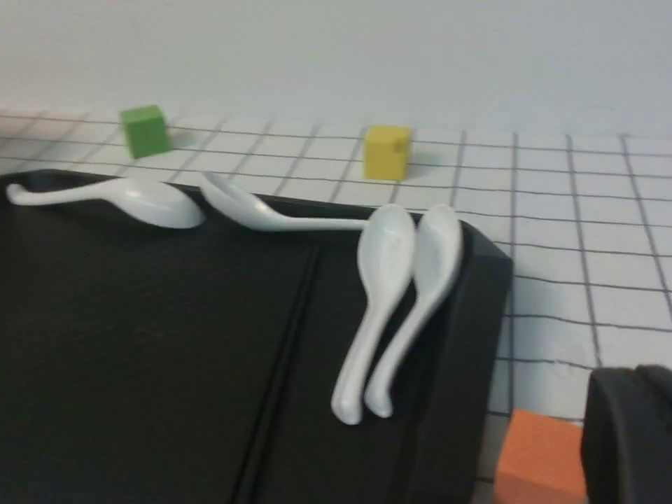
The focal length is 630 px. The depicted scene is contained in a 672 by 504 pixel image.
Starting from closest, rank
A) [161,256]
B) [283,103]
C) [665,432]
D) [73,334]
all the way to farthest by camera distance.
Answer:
1. [665,432]
2. [73,334]
3. [161,256]
4. [283,103]

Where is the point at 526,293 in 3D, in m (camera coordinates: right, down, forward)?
(0.119, 0.026, 0.392)

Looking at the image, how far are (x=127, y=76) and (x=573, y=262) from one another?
462 millimetres

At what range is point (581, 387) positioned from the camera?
12.80 inches

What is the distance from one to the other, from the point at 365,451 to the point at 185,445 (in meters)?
0.087

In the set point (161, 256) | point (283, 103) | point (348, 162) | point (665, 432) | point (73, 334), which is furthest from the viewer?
point (283, 103)

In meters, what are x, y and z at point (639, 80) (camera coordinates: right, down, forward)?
(0.266, -0.151, 0.545)

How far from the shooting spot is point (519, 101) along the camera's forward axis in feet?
1.893

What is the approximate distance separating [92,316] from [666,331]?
0.339m

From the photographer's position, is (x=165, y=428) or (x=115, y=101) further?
(x=115, y=101)

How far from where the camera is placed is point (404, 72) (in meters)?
0.583

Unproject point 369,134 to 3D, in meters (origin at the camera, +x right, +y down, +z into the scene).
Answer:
(0.028, -0.096, 0.516)

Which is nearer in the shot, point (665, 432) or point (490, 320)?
point (665, 432)

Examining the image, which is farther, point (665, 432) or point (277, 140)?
point (277, 140)

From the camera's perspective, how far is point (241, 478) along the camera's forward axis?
11.48 inches

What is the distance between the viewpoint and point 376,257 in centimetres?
40.3

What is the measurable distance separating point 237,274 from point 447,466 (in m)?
0.209

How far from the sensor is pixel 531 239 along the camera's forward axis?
1.449ft

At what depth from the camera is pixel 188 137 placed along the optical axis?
610 millimetres

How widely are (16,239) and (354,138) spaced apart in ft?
0.942

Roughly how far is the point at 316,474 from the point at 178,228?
9.43 inches

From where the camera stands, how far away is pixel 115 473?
298 mm

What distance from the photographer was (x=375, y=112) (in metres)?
0.610
